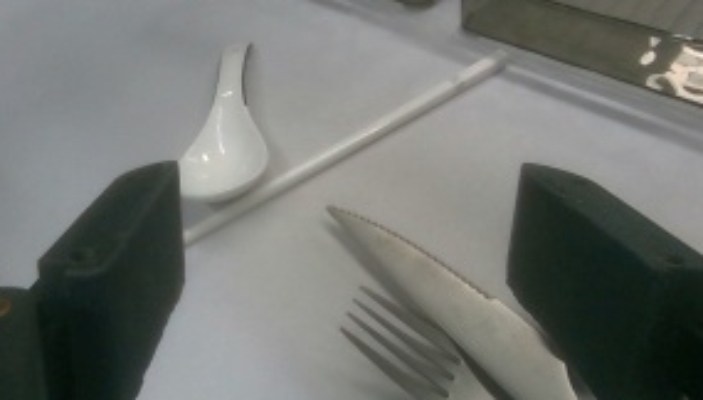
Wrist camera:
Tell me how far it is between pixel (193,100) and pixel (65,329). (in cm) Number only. 23.7
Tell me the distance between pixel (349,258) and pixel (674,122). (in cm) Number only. 15.0
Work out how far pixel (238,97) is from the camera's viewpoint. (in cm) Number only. 26.1
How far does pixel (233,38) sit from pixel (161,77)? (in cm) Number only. 5.0
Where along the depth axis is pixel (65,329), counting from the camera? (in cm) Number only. 6.3
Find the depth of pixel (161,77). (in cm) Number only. 30.0
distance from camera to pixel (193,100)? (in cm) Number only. 28.4
